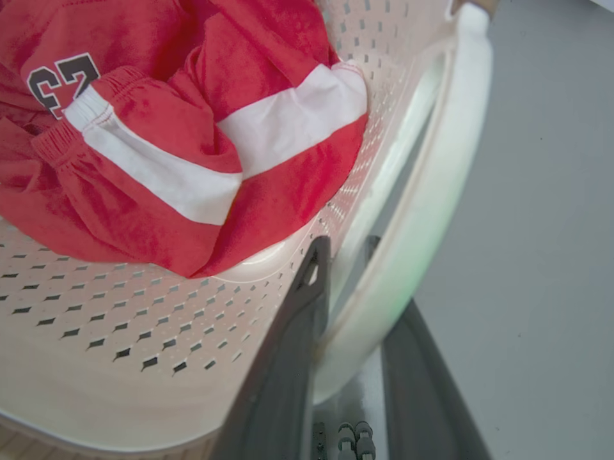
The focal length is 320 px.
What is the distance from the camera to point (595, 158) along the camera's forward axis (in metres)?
0.318

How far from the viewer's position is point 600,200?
1.037ft

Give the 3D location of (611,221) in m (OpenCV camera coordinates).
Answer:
(0.345, -0.010, 0.315)

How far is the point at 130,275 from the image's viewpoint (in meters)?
0.207

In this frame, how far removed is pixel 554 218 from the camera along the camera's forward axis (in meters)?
0.320

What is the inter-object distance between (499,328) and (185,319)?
0.320 m

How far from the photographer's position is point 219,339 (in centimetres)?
17.8

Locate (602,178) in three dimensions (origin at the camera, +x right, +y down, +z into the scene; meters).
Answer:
(0.336, -0.059, 0.316)

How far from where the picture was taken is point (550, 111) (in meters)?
0.324

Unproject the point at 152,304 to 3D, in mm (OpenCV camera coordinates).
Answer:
(-89, 43, 191)

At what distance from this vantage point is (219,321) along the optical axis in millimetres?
189

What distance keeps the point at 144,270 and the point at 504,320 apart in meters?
0.349

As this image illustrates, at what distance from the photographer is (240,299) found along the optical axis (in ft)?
0.674

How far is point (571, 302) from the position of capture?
320 mm
